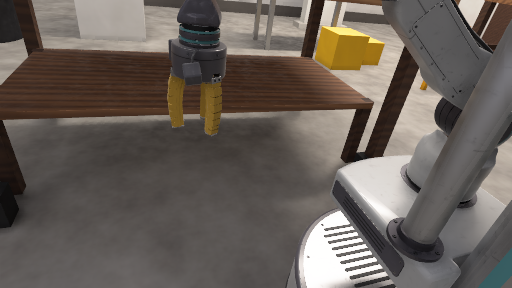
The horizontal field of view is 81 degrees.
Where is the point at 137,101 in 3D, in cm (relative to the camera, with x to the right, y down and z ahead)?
(-44.2, -15.8, 112.3)

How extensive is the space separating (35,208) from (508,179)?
2320 millimetres

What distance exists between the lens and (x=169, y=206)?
121.1 centimetres

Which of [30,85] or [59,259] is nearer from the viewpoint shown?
[59,259]

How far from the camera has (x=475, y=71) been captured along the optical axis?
483 millimetres

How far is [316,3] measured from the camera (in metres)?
1.834

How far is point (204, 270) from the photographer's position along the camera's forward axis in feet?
3.245

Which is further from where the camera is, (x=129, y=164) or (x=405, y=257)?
(x=129, y=164)

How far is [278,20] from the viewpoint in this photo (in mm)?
5216

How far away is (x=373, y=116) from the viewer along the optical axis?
7.280 feet

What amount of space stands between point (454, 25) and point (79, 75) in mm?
1319

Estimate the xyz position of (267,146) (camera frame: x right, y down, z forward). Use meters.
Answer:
(0.064, 0.014, 1.687)

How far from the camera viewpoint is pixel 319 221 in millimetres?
897

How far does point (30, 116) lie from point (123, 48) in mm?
2113

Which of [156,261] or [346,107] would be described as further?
[346,107]

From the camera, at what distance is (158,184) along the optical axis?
131.3 centimetres

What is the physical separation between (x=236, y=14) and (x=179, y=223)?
15.745 feet

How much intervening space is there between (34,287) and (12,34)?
2671mm

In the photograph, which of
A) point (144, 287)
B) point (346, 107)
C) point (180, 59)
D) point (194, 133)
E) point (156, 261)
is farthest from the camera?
point (194, 133)

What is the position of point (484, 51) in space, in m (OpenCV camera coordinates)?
(0.360, -0.146, 0.474)

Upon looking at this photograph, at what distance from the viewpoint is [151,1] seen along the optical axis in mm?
4879

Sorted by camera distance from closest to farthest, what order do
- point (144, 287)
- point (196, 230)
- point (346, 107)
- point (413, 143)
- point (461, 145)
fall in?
point (461, 145)
point (144, 287)
point (196, 230)
point (346, 107)
point (413, 143)

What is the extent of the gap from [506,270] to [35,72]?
5.121 ft
